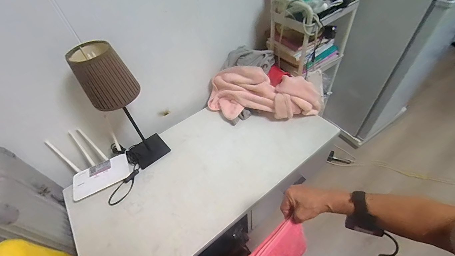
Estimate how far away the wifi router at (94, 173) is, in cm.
80.2
